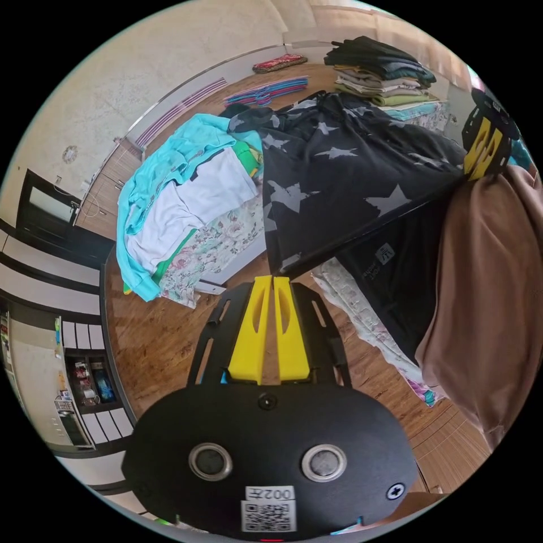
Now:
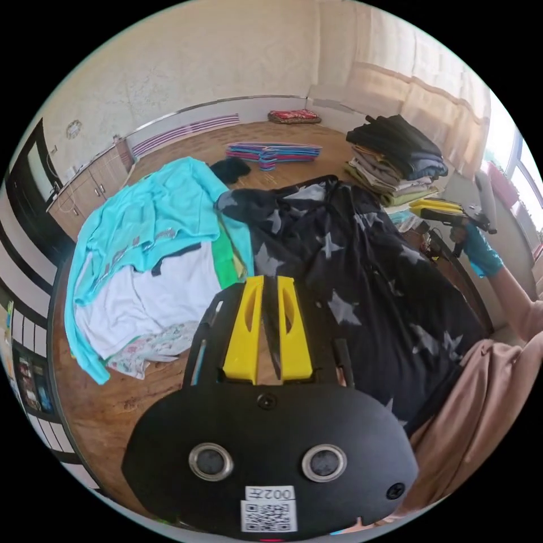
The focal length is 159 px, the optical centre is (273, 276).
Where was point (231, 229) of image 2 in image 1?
[243, 138]
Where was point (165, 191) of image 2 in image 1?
[185, 140]
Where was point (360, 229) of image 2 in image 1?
[350, 116]
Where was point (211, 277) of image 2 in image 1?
[236, 162]
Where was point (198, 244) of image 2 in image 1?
[222, 149]
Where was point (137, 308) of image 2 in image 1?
[182, 209]
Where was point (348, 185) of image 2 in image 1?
[335, 93]
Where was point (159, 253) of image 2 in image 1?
[193, 166]
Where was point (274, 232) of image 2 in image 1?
[275, 127]
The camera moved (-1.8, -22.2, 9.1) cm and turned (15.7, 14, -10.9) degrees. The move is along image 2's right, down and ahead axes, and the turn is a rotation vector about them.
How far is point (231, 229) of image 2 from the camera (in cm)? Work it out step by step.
Same point in image 1: (243, 138)
Lens distortion: too large to triangulate
Depth ≈ 38.5 cm
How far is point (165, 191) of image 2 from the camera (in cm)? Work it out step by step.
Same point in image 1: (185, 140)
Lens distortion: too large to triangulate
Depth ≈ 43.1 cm
